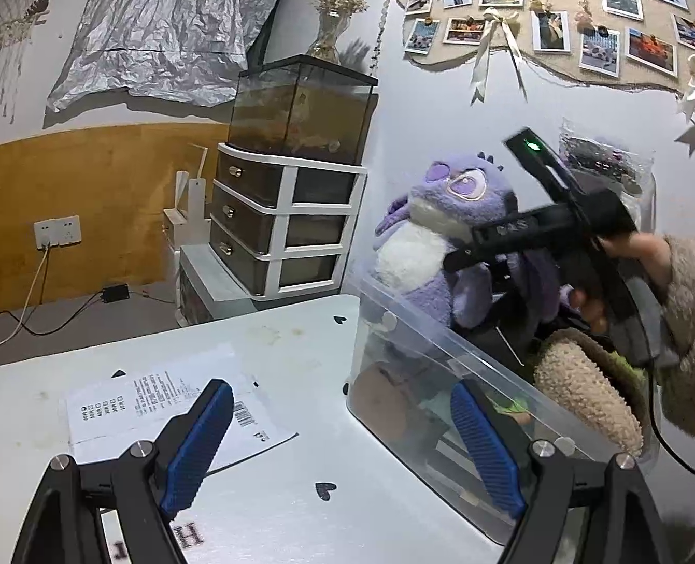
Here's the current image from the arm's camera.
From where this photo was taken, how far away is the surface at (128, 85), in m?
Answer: I'd estimate 0.633 metres.
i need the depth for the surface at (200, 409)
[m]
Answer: The camera is 0.090 metres from the surface at (200, 409).
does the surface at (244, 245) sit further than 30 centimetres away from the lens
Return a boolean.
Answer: True
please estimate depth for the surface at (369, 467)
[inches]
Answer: Close to 13.2 inches.
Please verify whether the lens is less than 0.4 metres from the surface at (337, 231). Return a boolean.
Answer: False
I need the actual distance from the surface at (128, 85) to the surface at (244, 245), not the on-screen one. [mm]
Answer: It comes to 673 millimetres.
